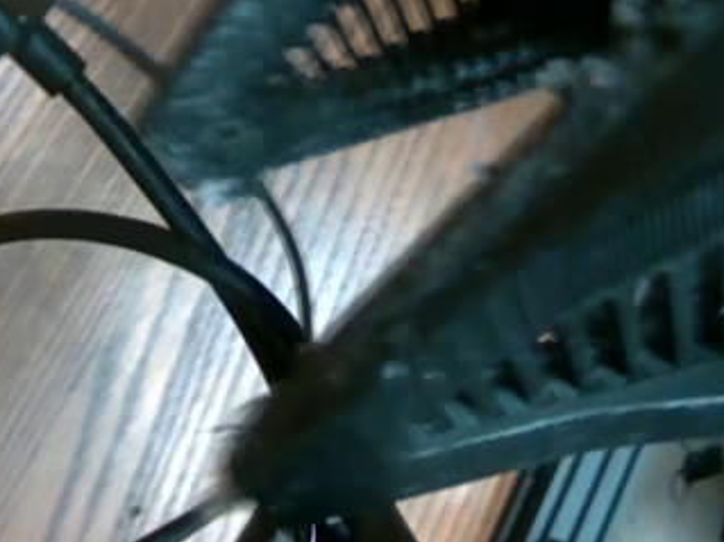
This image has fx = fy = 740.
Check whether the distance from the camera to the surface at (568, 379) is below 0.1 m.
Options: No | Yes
Yes
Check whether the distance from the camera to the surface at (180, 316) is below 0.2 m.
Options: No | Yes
No
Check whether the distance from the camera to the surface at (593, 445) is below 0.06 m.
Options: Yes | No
No
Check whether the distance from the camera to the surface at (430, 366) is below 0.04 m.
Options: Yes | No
No
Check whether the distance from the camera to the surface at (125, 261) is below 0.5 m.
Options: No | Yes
Yes
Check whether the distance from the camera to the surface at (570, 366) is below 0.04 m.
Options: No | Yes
No
